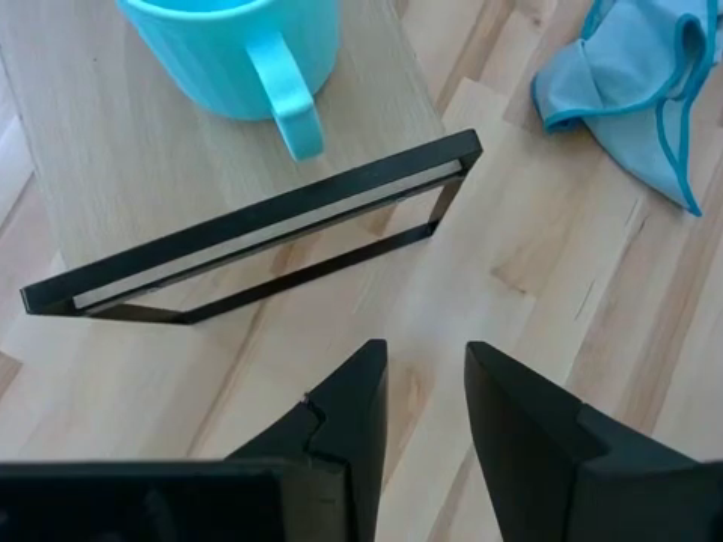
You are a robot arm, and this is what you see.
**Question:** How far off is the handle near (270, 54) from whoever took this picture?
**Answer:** Around 0.164 m.

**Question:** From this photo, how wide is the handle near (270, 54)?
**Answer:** 0.013 m wide.

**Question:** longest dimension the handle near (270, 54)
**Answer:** I'd guess 0.042 m.

